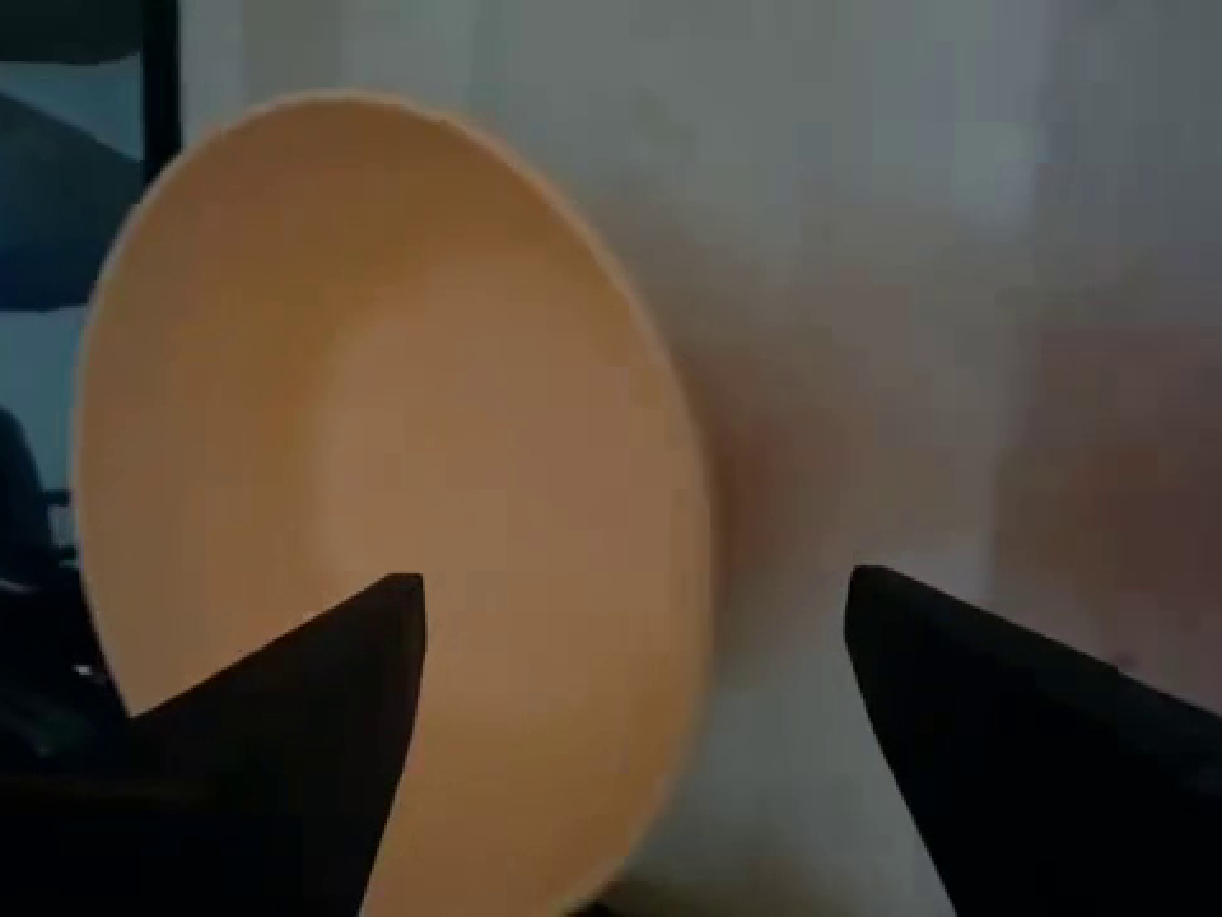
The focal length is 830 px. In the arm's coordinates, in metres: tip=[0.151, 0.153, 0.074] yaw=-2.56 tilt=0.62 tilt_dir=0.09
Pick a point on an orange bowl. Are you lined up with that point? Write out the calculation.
Orange bowl: at (393, 485)
Where the gripper would land, going straight down: (796, 526)
Gap right in the image ≈ -0.103 m
Gap up in the image ≈ 0.004 m
Image right, in the arm's axes = (cos(yaw), sin(yaw)) = (cos(-2.56), sin(-2.56)) = (-0.836, -0.549)
Image up, in the arm's axes = (-sin(yaw), cos(yaw)) = (0.549, -0.836)
Move = gap right × image right + gap up × image up = -0.103 × (-0.836, -0.549) + 0.004 × (0.549, -0.836) = (0.088, 0.053) m
Target = tip + move = (0.151, 0.153) + (0.088, 0.053) = (0.239, 0.206) m
Length of the move = √(0.088² + 0.053²) = 0.103 m
Lined up (within 0.02 m)? 0.103 ≥ 0.02, so no
